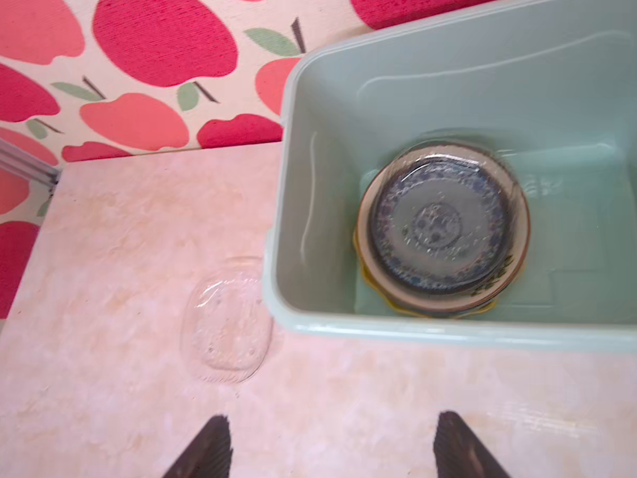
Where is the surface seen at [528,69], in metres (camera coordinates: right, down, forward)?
(0.200, -0.152, 0.327)

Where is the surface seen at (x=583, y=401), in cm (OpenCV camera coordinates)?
(25.7, 14.7, 33.7)

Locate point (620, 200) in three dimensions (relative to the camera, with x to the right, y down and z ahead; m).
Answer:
(0.332, -0.040, 0.376)

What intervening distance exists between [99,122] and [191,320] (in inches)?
14.45

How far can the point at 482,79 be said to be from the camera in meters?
0.345

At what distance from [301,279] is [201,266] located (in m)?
0.288

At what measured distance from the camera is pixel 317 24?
0.405 meters

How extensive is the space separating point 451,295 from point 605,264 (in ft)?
0.554

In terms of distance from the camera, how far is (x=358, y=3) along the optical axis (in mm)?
378

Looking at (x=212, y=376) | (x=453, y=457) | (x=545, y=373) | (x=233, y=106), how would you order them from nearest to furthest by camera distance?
(x=453, y=457), (x=545, y=373), (x=212, y=376), (x=233, y=106)

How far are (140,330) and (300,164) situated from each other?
0.393m

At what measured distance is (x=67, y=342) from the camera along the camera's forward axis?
0.606 metres

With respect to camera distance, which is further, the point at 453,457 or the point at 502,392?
the point at 502,392

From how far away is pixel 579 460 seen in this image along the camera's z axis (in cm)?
32.5

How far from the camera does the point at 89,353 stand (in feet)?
1.907

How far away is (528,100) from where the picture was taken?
0.362 meters

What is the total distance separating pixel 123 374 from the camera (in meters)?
0.544

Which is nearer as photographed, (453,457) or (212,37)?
(453,457)

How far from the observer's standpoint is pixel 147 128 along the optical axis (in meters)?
0.623

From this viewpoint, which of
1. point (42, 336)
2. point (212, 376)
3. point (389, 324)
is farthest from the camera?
point (42, 336)

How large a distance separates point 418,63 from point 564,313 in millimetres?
284

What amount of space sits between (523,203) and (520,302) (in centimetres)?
10.5

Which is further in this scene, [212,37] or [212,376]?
[212,376]
